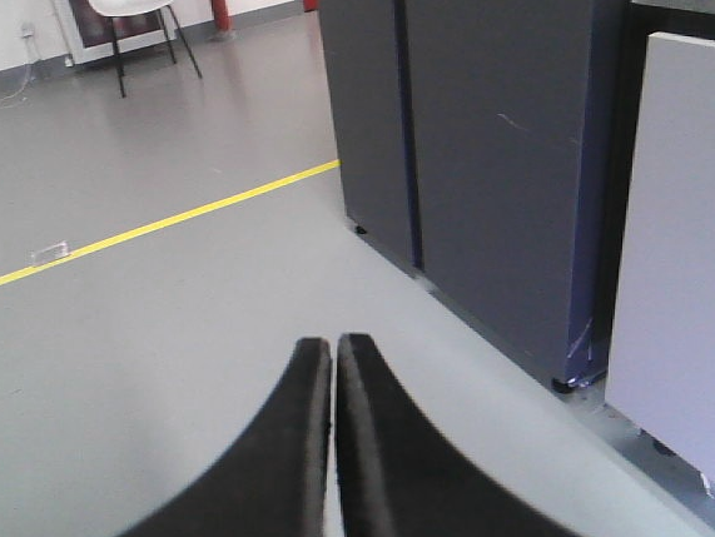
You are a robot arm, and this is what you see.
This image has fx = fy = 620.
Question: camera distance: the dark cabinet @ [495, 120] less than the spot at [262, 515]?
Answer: No.

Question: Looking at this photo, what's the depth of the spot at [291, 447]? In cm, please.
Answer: 8.0 cm.

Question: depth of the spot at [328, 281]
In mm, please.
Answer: 1695 mm.

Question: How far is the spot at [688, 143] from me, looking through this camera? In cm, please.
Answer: 78.9 cm.

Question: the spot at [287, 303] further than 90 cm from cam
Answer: Yes.

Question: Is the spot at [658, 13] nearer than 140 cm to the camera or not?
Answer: Yes.

